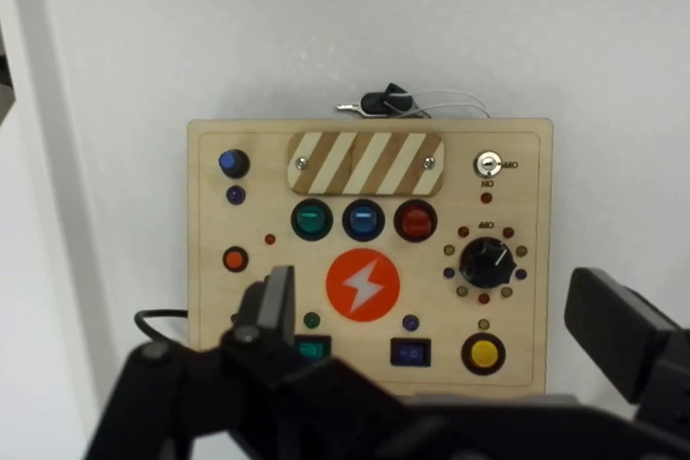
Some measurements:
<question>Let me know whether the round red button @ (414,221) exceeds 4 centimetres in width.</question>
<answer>No.</answer>
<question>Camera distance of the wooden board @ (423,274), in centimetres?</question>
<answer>~26.9 centimetres.</answer>
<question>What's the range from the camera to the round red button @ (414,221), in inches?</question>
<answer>~10.3 inches.</answer>
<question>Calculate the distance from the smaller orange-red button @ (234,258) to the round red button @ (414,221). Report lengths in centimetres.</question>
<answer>~9.9 centimetres.</answer>
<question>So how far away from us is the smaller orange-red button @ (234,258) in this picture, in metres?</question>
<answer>~0.274 metres.</answer>
